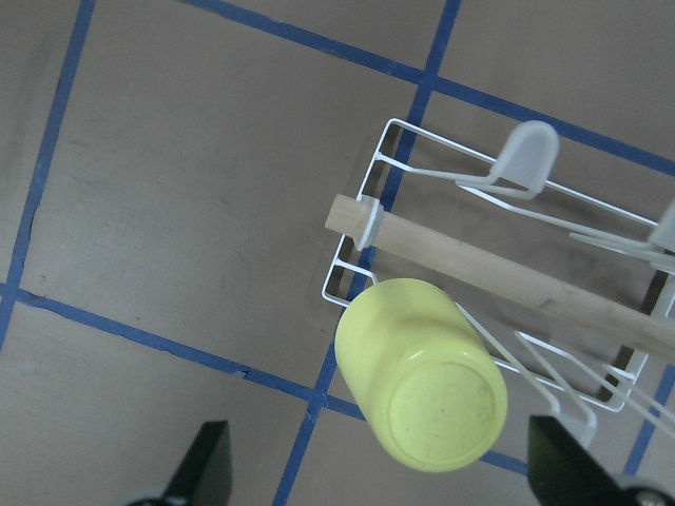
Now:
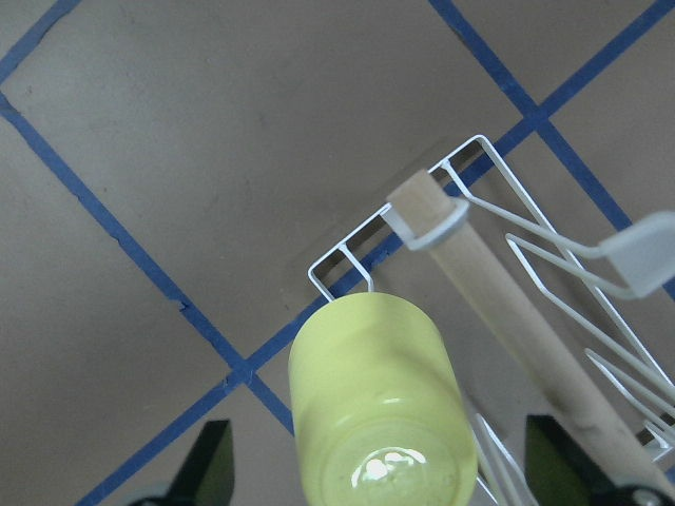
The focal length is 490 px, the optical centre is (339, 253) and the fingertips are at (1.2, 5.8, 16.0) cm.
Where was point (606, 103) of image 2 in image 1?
[474, 38]
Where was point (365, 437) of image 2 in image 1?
[407, 391]
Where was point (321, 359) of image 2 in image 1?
[356, 355]
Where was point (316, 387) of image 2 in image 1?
[361, 376]
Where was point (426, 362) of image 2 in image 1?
[428, 317]
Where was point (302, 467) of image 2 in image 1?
[377, 435]
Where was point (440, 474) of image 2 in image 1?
[473, 390]
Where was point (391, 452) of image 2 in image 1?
[432, 392]
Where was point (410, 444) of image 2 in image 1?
[441, 379]
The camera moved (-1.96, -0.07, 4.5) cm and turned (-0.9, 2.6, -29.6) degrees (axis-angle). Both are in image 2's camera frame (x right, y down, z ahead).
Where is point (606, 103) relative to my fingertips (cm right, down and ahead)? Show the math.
Same point in image 1: (474, 38)
Lens distortion: small
Corrected for the turn = (474, 38) rotated by (0.9, -2.6, 29.6) degrees = (541, 121)
Parallax in x = 541 - 606 = -65 px
Pixels from centre = 541 - 339 = 202 px
Depth = (focal length * move right - pixels from centre * move ahead) / parallax = (490 * (-1.96) - 202 * 4.5) / (-65) = (-960.4 - 909) / (-65) = -1869.4 / (-65) = 28.8 cm
Right of the camera = (x - centre x) * depth / focal length = (606 - 339) * 28.8 / 490 = 15.7 cm
Down from the camera = (y - centre y) * depth / focal length = (103 - 253) * 28.8 / 490 = -8.8 cm
Offset = (right, down, depth) - fingertips = (15.7, -8.8, 28.8) - (1.2, 5.8, 16.0) = (14.5, -14.6, 12.8) cm
If I closed now, would that point be between the fingertips? no
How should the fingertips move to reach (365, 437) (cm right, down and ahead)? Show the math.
Same point in image 1: (407, 391)
Lens distortion: small
Corrected for the turn = (407, 391) rotated by (0.9, -2.6, 29.6) degrees = (311, 393)
Parallax in x = 311 - 365 = -54 px
Pixels from centre = 311 - 339 = -28 px
Depth = (focal length * move right - pixels from centre * move ahead) / parallax = (490 * (-1.96) - (-28) * 4.5) / (-54) = (-960.4 - (-126)) / (-54) = -834.4 / (-54) = 15.5 cm
Right of the camera = (x - centre x) * depth / focal length = (365 - 339) * 15.5 / 490 = 0.8 cm
Down from the camera = (y - centre y) * depth / focal length = (437 - 253) * 15.5 / 490 = 5.8 cm
Offset = (right, down, depth) - fingertips = (0.8, 5.8, 15.5) - (1.2, 5.8, 16.0) = (-0.4, 0.0, -0.5) cm
If I closed now, would that point be between the fingertips? yes
